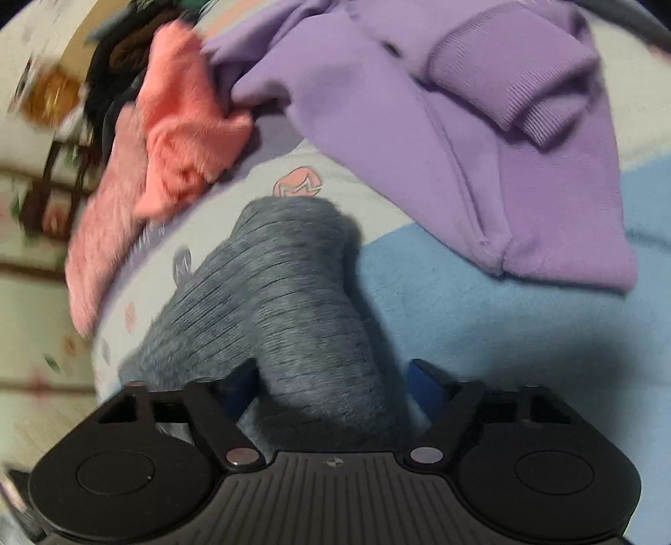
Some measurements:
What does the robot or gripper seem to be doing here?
It seems to be handling clothes laid out on a bed, with a grey garment right at the gripper.
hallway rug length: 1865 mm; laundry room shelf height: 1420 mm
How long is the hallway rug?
The hallway rug is 1865 mm long.
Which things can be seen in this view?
There is a black gripper, a grey garment, a purple garment, coral and pink fabrics, some dark fabric, and a sheet with blue and off-white areas.
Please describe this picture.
A black two-fingered gripper is over a grey piece of fabric on a patterned sheet, with a purple garment nearby and pink, coral and dark fabrics toward the upper left.
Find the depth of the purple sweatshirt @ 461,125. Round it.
Depth: 5 inches.
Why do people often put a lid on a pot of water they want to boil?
The lid keeps heat in, so the water boils sooner.
